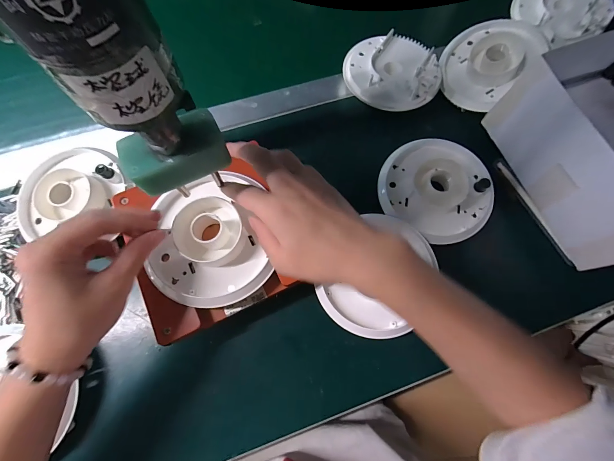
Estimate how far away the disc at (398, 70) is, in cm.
36.9
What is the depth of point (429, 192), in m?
0.31
